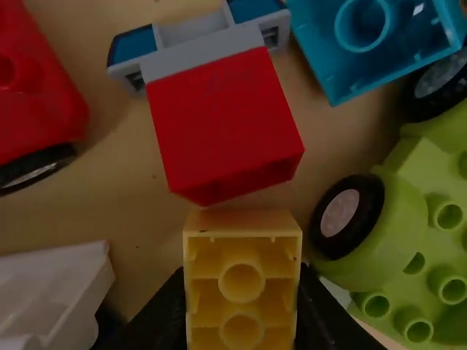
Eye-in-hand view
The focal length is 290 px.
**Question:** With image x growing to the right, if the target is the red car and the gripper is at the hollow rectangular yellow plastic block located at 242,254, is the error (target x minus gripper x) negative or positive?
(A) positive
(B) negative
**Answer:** (B) negative

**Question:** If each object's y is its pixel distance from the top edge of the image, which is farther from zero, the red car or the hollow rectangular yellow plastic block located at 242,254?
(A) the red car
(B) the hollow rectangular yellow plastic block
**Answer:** (B) the hollow rectangular yellow plastic block

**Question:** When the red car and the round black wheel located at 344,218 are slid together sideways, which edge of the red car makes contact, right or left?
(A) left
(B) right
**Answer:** (B) right

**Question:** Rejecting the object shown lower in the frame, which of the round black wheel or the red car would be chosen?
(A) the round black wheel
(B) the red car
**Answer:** (B) the red car

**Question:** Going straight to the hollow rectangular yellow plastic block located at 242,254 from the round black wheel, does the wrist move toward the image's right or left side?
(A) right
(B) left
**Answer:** (B) left

